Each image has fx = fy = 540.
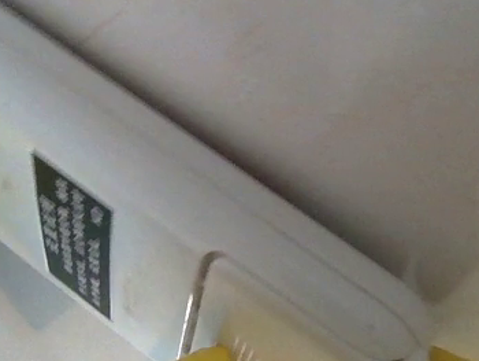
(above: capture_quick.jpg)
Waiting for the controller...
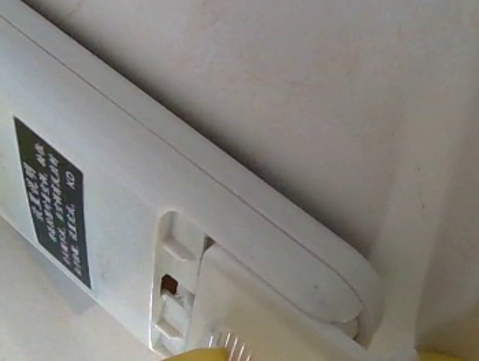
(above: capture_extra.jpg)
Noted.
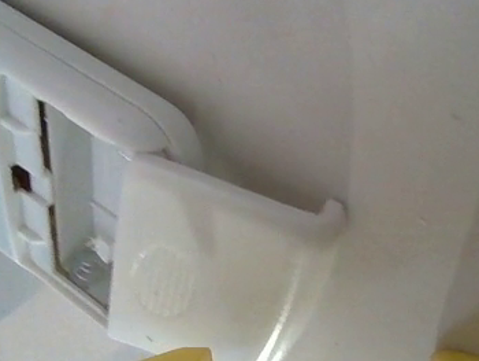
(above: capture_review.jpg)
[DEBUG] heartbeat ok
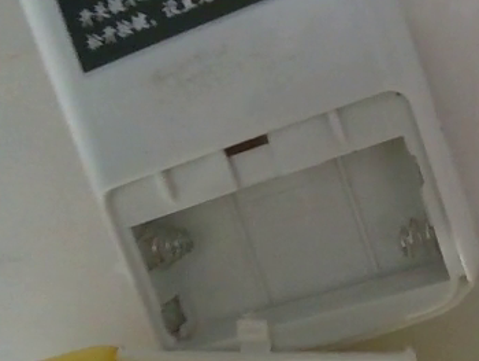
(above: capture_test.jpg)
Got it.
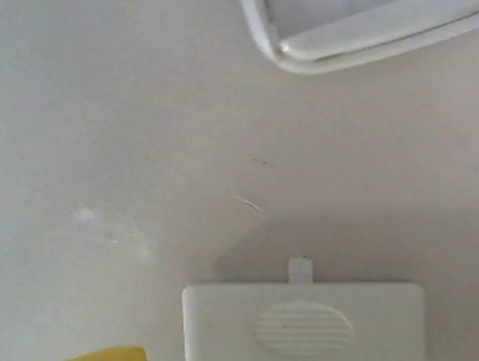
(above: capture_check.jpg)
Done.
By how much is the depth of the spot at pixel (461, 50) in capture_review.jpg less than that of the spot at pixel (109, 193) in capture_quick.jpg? 1.0 in.
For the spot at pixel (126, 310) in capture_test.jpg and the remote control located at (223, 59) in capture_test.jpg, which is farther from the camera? The spot at pixel (126, 310) in capture_test.jpg.
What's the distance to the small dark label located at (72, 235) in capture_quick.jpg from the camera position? 3.9 in.
